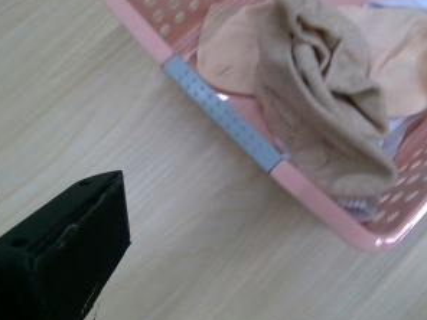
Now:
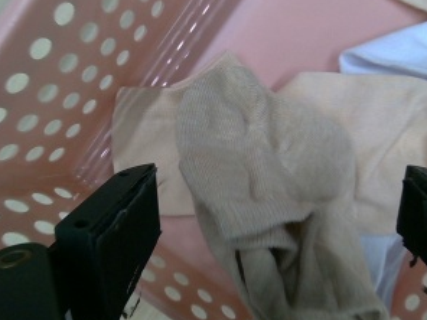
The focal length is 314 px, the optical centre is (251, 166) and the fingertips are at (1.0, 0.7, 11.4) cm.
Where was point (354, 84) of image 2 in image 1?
[372, 12]
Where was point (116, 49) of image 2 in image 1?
out of view
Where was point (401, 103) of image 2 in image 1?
[402, 22]
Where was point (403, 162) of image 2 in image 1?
[402, 65]
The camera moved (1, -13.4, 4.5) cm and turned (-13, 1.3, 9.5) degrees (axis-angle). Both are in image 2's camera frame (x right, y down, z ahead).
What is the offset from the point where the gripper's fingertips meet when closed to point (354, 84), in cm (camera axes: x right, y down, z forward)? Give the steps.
In image 1: (372, 12)
Lens distortion: small
Without the rotation = (372, 12) rotated by (13, -1.3, -9.5) degrees = (345, -109)
Disparity in y = -109 - 84 = -193 px
Pixels from centre = -109 - 166 = -275 px
Depth = (focal length × move down - pixels from centre × move ahead) / disparity = (314 × (-13.4) - (-275) × 4.5) / (-193) = (-4207.6 - (-1237.5)) / (-193) = -2970.1 / (-193) = 15.4 cm
Right of the camera = (x - centre x) × depth / focal length = (354 - 251) × 15.4 / 314 = 5.1 cm
Down from the camera = (y - centre y) × depth / focal length = (84 - 166) × 15.4 / 314 = -4.0 cm
Offset = (right, down, depth) - fingertips = (5.1, -4.0, 15.4) - (1.0, 0.7, 11.4) = (4.1, -4.7, 4.0) cm
Would closing now pinch that exact spot? no
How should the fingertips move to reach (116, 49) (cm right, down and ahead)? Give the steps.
In image 1: out of view, so can't triangulate
Depth by eye ≈ 14.8 cm
Right of the camera = (x - centre x) × depth / focal length = (116 - 251) × 14.8 / 314 = -6.4 cm
Down from the camera = (y - centre y) × depth / focal length = (49 - 166) × 14.8 / 314 = -5.5 cm
Offset = (right, down, depth) - fingertips = (-6.4, -5.5, 14.8) - (1.0, 0.7, 11.4) = (-7.4, -6.2, 3.4) cm
Would closing now pinch that exact spot? no
